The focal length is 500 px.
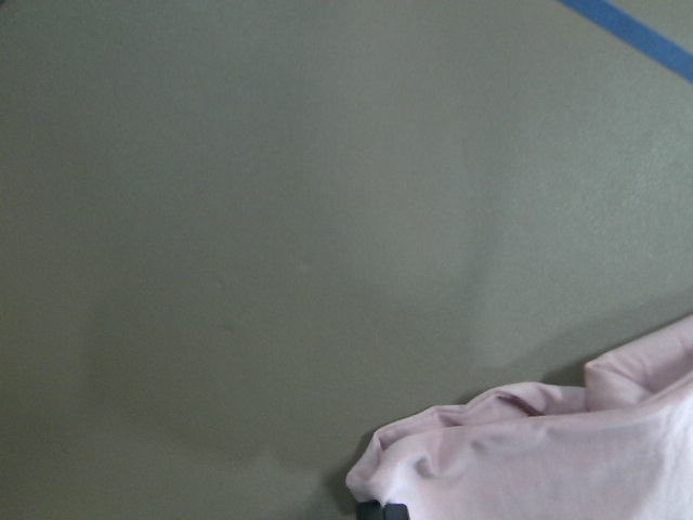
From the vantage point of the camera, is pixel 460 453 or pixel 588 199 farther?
pixel 588 199

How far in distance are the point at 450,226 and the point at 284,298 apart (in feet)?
0.212

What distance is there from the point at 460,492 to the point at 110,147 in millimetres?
167

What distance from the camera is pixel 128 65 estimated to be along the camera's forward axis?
18.1cm

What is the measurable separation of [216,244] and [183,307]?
0.080 ft

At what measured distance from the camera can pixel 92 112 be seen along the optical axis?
178 millimetres

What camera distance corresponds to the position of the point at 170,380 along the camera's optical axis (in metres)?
0.171

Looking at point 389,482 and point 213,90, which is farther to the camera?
point 213,90

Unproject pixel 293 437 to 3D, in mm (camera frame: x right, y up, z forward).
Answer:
(-18, -59, 171)

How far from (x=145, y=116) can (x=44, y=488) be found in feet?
0.429

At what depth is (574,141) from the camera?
0.609 ft

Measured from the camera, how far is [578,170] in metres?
0.185

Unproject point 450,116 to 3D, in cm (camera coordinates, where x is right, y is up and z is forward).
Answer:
(3.8, 5.4, 18.4)

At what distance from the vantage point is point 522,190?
7.21 inches

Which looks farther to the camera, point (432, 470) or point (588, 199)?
point (588, 199)

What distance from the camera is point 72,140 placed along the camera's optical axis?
0.177 meters

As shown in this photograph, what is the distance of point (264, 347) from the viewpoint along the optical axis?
0.570ft

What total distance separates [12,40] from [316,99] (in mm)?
111

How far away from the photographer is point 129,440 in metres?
0.169

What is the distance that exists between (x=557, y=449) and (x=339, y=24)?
0.543ft

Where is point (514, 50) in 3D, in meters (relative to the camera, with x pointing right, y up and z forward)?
(0.063, 0.079, 0.188)
